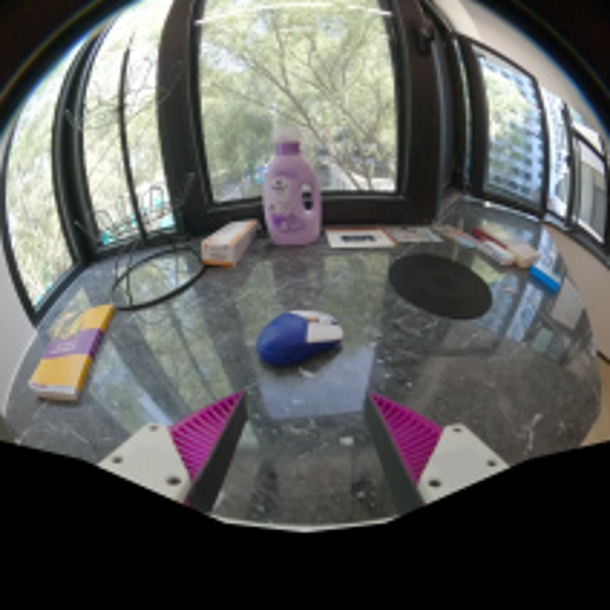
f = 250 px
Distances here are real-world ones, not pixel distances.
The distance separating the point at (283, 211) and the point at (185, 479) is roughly 52.7 cm.
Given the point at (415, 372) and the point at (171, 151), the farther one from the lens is the point at (171, 151).
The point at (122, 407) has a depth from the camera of 23.9 cm.
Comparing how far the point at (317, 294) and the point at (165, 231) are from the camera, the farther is the point at (165, 231).
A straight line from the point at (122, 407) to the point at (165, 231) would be 57.1 cm long.
